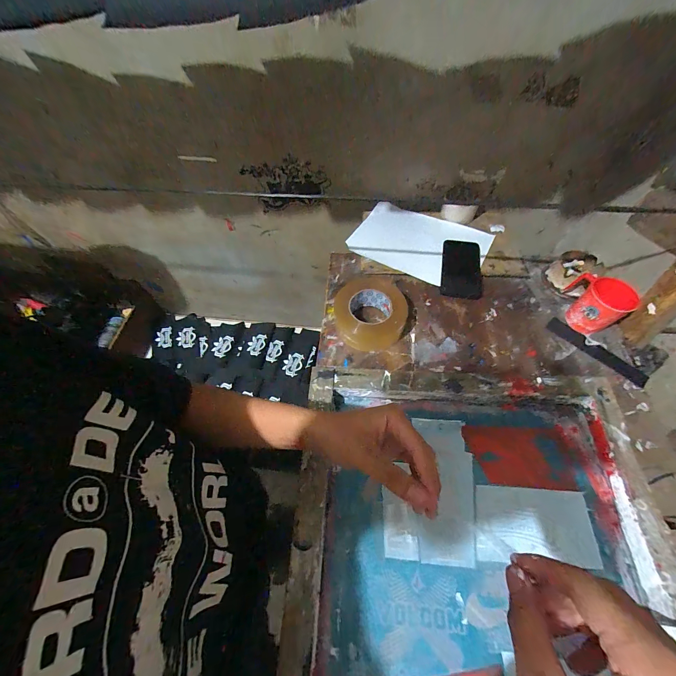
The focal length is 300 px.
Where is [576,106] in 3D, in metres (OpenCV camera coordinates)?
(0.490, -0.477, 0.624)

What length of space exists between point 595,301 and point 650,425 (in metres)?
0.238

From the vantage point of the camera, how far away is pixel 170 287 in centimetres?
127.5

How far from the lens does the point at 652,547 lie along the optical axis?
0.371 meters

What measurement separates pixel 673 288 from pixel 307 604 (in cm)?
70.2

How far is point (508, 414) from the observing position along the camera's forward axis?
0.499 m

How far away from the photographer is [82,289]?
130.9 centimetres

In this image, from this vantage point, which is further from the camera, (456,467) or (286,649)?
(456,467)

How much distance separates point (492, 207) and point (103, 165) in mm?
1083

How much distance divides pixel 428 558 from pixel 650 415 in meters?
0.476

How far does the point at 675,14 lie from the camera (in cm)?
49.7

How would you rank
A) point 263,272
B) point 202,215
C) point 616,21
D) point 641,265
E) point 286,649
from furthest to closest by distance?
point 263,272 → point 202,215 → point 641,265 → point 616,21 → point 286,649

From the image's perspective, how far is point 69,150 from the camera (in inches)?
33.06

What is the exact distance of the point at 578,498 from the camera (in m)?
0.431

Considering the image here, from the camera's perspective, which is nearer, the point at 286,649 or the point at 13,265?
the point at 286,649

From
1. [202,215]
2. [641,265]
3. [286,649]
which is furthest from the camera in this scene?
[202,215]

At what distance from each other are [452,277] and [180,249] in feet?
2.968

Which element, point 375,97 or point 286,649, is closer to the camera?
point 286,649

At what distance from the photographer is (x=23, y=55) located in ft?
2.068

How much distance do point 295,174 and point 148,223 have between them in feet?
1.779

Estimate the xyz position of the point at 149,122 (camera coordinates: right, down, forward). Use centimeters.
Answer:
(-46.0, -52.5, 73.9)

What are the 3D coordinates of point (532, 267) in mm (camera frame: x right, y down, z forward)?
(418, -152, 654)

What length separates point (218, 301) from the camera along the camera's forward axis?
1.307 meters
